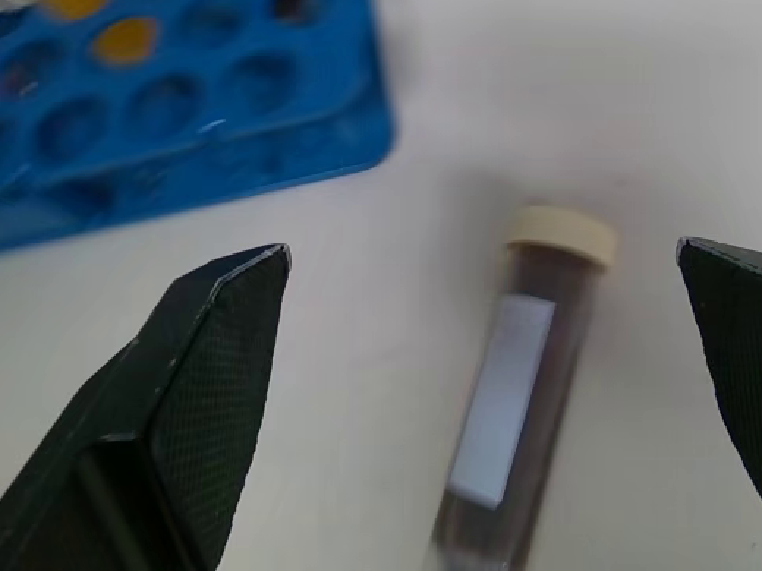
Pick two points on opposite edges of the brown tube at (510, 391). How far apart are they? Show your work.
Real size ≈ 2.5 cm
Endpoints: (476, 382), (564, 406)
Apparent size = sqrt((564 - 476)^2 + (406 - 382)^2) = 91 px
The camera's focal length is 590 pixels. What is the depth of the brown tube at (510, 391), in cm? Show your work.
Distance = focal length * real size / apparent size = 590 * 2.5 / 91 = 16.2 cm
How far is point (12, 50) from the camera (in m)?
0.218
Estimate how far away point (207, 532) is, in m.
0.066
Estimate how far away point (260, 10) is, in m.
0.208
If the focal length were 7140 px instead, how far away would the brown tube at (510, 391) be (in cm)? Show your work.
Distance = focal length * real size / apparent size = 7140 * 2.5 / 91 = 196.2 cm
